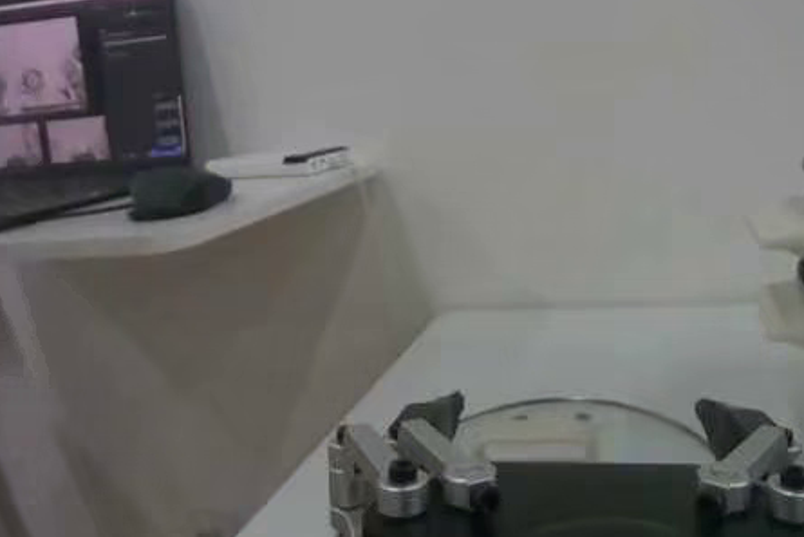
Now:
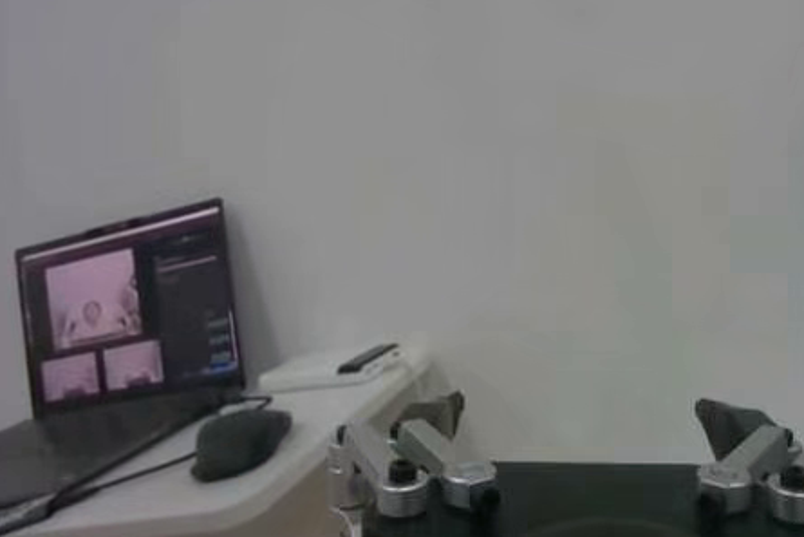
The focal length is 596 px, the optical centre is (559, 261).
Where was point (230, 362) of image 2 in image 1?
[177, 146]
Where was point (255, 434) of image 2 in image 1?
[191, 187]
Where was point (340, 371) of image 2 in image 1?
[285, 161]
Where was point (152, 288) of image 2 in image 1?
[97, 62]
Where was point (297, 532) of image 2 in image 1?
[239, 325]
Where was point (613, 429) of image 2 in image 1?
[545, 253]
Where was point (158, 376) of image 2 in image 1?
[103, 154]
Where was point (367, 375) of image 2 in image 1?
[312, 168]
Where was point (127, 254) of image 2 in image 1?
[70, 22]
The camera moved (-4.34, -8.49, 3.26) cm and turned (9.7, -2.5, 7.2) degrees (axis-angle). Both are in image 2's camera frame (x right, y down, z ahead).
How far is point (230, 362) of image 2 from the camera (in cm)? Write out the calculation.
In image 1: (177, 146)
Lens distortion: small
With the camera's turn undone = (177, 146) rotated by (-9.7, 2.5, -7.2) degrees = (212, 295)
Shift in y = 295 − 362 = -67 px
Pixels from centre = 295 − 261 = 34 px
Depth = (focal length × move down − pixels from centre × move ahead) / shift = (596 × (-8.49) − 34 × 3.26) / (-67) = (-5060.04 − 110.84) / (-67) = -5170.88 / (-67) = 77.2 cm
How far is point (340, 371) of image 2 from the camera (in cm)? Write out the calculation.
In image 1: (285, 161)
Lens distortion: small
With the camera's turn undone = (285, 161) rotated by (-9.7, 2.5, -7.2) degrees = (314, 296)
Shift in y = 296 − 371 = -75 px
Pixels from centre = 296 − 261 = 35 px
Depth = (focal length × move down − pixels from centre × move ahead) / shift = (596 × (-8.49) − 35 × 3.26) / (-75) = (-5060.04 − 114.1) / (-75) = -5174.14 / (-75) = 69.0 cm
